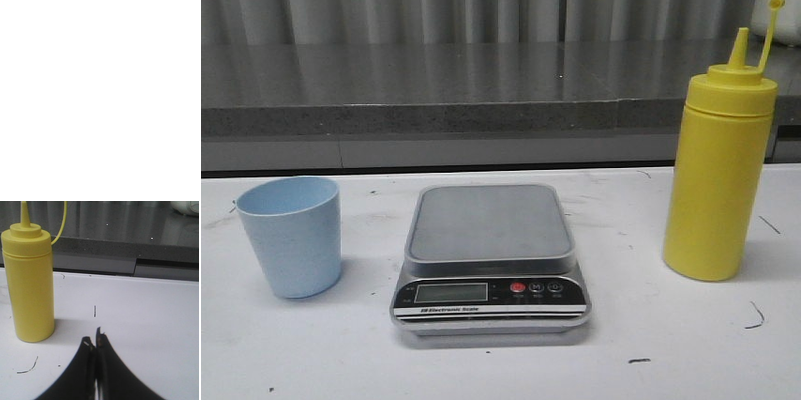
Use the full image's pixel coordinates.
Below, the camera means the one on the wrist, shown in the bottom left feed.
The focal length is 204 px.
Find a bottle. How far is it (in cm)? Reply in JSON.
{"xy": [30, 281], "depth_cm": 26.5}
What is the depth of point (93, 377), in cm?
8.4
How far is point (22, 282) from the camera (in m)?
0.26
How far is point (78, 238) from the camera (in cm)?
49.6
